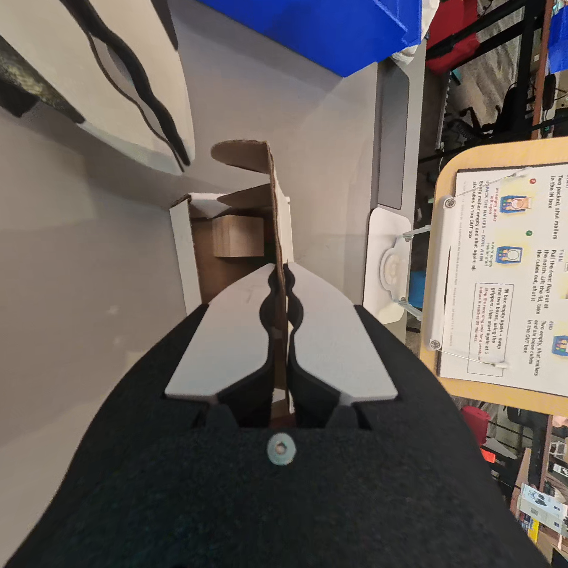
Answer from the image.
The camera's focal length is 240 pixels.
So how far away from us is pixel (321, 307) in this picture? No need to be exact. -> It's roughly 0.09 m from the lens.
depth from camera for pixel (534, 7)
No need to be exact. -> 1.56 m, roughly.
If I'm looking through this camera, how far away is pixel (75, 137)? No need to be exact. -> That's 0.18 m.
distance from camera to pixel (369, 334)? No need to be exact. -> Around 0.08 m.
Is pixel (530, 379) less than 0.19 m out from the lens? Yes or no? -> No
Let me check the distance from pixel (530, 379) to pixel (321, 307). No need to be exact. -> It comes to 0.39 m.
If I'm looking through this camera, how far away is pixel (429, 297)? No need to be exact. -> Approximately 0.34 m.
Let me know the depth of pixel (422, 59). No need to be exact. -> Around 0.50 m.
